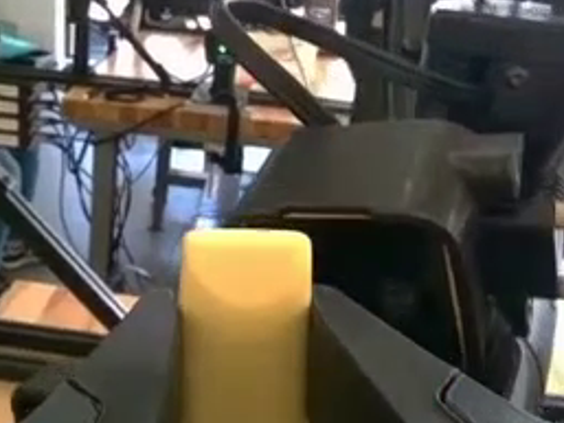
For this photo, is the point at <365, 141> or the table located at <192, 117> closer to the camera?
point at <365, 141>

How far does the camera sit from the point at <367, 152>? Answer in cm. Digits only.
15.4

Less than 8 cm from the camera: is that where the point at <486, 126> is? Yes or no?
No.

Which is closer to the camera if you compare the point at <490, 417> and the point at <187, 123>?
point at <490, 417>

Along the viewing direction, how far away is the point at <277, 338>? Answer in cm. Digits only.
9.7

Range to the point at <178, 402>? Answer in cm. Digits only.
8.9

